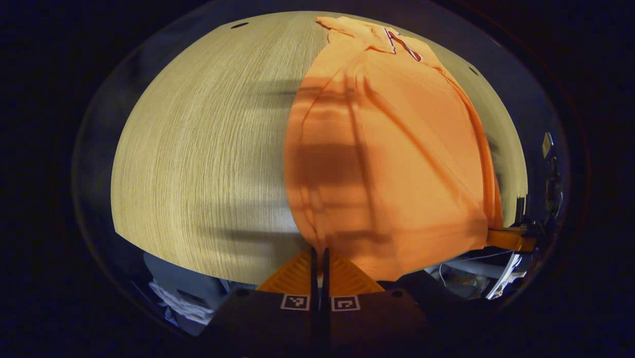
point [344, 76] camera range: 168 mm
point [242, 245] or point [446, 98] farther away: point [446, 98]
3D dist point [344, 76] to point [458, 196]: 231 mm
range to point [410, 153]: 160 mm
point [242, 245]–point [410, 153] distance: 207 mm
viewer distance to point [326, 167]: 149 mm
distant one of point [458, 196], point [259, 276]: point [458, 196]
